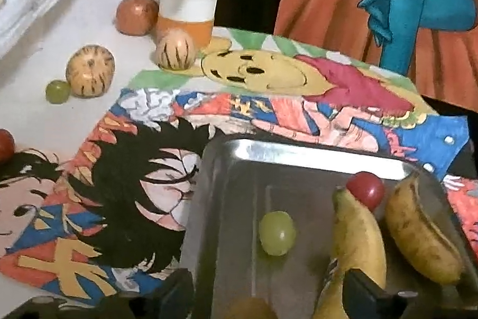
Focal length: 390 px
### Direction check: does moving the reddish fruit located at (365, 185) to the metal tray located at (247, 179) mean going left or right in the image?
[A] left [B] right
A

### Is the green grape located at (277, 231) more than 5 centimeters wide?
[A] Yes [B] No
B

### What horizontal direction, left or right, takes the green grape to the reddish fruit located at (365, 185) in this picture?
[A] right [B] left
A

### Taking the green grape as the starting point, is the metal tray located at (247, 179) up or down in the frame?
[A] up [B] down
A

